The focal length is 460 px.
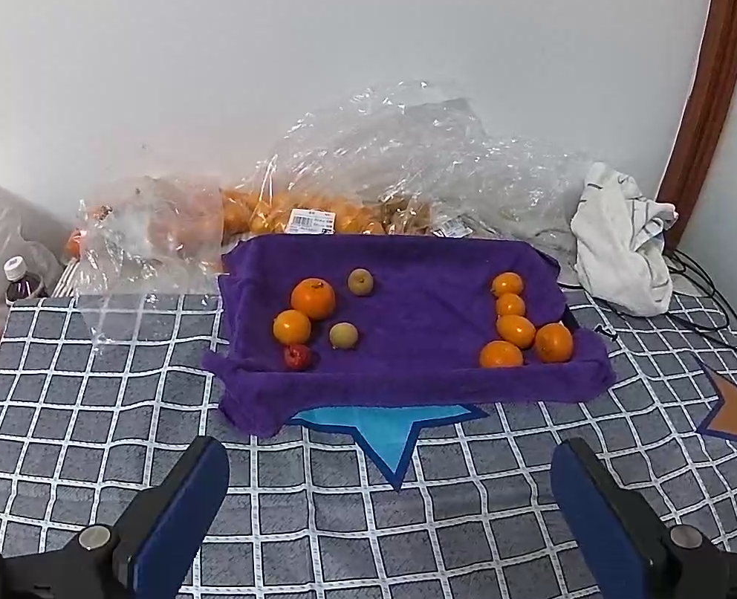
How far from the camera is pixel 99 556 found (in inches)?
2.45

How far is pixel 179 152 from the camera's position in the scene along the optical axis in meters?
0.573

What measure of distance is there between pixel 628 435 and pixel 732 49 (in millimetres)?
664

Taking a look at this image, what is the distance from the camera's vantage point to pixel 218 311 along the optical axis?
44.5 cm

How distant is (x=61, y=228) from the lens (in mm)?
602

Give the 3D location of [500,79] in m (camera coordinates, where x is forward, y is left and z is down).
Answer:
(0.574, -0.182, -0.312)

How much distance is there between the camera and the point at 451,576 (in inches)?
10.44

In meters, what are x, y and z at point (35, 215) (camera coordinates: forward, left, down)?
(0.579, 0.533, -0.138)

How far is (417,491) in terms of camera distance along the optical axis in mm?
318

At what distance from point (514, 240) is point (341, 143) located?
25.2 cm

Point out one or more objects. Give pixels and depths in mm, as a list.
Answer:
- checked tablecloth (367,546): 280 mm
- purple towel (419,350): 428 mm

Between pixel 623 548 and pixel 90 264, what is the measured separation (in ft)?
1.654

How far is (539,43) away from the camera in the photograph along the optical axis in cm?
54.1

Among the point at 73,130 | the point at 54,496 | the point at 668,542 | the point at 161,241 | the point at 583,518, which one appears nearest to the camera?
the point at 668,542

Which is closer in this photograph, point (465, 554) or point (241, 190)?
point (465, 554)

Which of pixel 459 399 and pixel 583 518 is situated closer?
pixel 583 518

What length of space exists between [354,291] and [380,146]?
0.222 m

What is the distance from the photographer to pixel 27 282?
0.455 metres
